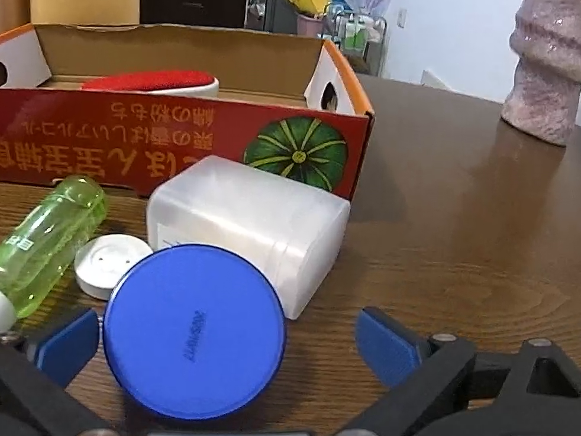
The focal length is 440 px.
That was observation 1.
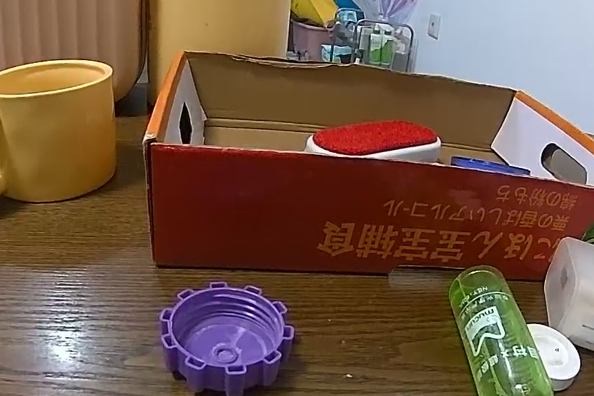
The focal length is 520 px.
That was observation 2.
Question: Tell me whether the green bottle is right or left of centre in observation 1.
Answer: left

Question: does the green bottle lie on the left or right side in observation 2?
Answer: right

